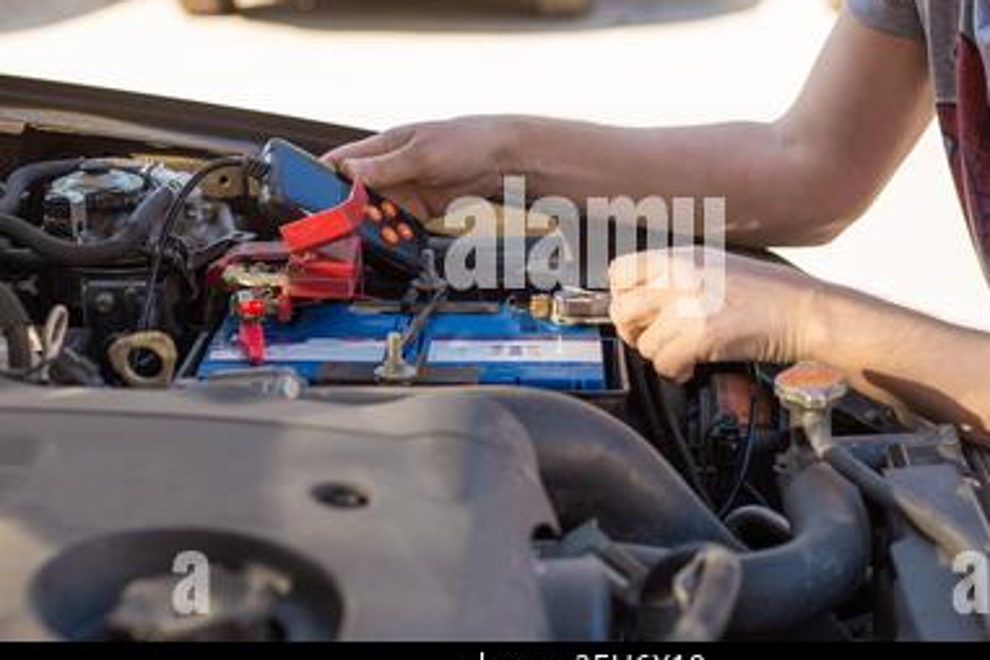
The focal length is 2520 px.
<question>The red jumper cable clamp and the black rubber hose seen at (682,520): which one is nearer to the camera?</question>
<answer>Looks like the black rubber hose.</answer>
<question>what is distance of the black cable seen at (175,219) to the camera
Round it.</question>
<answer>1.6 m.</answer>
